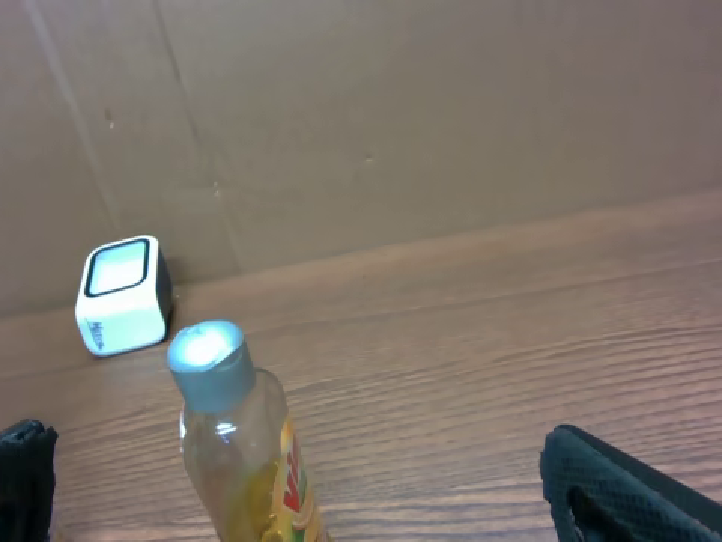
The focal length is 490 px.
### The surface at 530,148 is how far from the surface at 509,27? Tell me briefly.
About 0.136 m.

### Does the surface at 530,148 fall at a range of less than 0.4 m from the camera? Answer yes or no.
No

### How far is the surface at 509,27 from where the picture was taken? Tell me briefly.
0.535 m from the camera.

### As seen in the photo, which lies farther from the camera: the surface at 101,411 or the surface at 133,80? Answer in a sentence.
That's the surface at 133,80.

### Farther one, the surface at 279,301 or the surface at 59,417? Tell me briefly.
Farther: the surface at 279,301

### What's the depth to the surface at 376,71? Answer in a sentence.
Its depth is about 0.549 m.

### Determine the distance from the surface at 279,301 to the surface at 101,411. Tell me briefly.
Somewhere around 0.217 m.

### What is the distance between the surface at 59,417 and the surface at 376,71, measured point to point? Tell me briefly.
0.483 m

